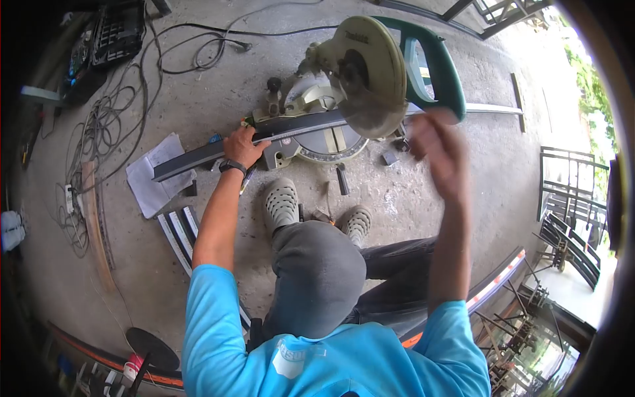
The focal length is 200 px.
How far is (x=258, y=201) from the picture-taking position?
680 mm

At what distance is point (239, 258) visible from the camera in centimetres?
70.3

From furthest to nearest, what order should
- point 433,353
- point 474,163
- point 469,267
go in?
1. point 474,163
2. point 469,267
3. point 433,353

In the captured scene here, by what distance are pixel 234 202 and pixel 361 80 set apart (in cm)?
36.2

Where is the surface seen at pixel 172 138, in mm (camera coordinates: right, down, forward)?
(-491, -231, 562)

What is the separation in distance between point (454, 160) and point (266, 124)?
498 millimetres

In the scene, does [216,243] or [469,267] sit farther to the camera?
[216,243]

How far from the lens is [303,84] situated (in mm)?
564

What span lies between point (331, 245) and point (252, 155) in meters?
0.353

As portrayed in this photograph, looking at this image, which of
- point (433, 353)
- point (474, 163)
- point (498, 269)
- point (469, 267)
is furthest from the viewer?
point (498, 269)

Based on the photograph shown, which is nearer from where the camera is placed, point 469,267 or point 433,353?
point 433,353

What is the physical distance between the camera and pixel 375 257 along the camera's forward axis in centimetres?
59.3

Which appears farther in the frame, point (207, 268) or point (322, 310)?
point (207, 268)

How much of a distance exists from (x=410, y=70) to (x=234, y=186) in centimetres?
44.2

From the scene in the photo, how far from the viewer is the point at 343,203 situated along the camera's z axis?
0.751 metres

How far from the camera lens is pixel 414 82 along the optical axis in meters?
0.292

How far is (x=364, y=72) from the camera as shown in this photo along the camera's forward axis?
0.998 ft

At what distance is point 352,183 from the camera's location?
0.745 metres

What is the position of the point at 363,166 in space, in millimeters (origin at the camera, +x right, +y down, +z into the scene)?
(193, -143, 746)

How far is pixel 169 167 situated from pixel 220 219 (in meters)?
0.296

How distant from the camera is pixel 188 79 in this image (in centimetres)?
53.0

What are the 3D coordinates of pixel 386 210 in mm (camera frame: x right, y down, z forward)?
(303, 25, 794)

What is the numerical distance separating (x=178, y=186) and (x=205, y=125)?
9.07 inches
